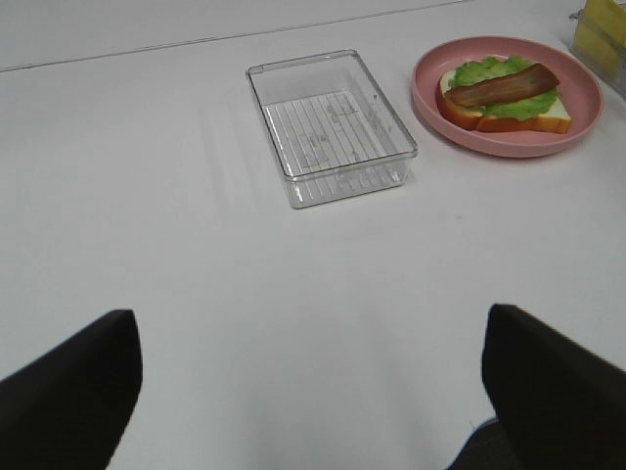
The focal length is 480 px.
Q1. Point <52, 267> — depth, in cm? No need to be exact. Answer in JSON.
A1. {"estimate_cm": 43}

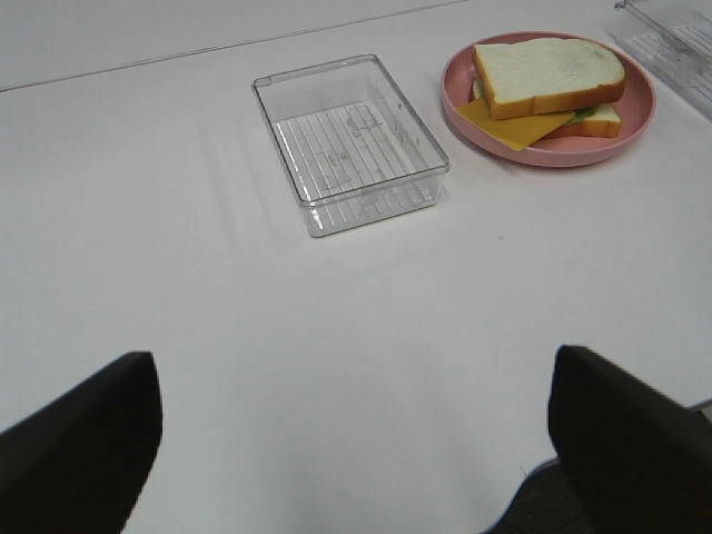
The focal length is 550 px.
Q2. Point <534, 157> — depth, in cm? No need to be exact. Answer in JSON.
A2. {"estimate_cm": 51}

